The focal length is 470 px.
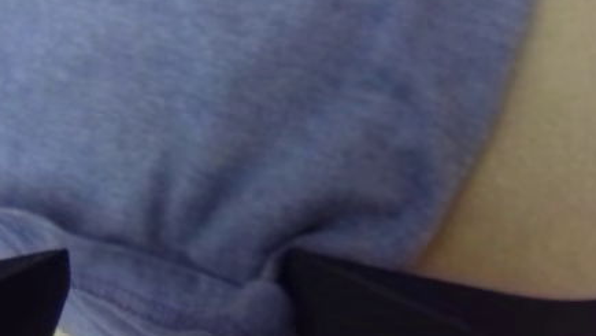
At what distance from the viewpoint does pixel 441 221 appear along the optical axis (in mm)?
113

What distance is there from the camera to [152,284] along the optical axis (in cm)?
12.6

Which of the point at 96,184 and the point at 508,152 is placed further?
the point at 96,184

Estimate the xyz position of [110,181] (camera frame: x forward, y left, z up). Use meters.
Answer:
(0.134, 0.056, -0.004)

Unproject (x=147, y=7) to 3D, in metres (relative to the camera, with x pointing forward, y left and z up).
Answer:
(0.133, 0.044, 0.049)

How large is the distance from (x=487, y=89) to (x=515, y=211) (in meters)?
0.030

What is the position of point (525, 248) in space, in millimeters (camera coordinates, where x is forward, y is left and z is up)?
(108, -58, -20)

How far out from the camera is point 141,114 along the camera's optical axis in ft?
0.434

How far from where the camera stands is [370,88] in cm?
11.7

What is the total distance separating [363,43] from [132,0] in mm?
73

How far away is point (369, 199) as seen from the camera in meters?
0.112

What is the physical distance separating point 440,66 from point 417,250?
0.145 ft

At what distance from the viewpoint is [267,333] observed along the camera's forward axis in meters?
0.117

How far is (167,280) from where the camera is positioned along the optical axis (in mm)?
125

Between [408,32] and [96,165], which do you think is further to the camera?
[96,165]

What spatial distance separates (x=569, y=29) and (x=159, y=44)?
115 mm

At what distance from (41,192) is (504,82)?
143mm

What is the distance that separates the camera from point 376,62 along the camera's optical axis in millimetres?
116

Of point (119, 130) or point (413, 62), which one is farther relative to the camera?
point (119, 130)

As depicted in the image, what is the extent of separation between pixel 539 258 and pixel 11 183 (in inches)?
6.57

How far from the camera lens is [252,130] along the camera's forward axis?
4.84 inches
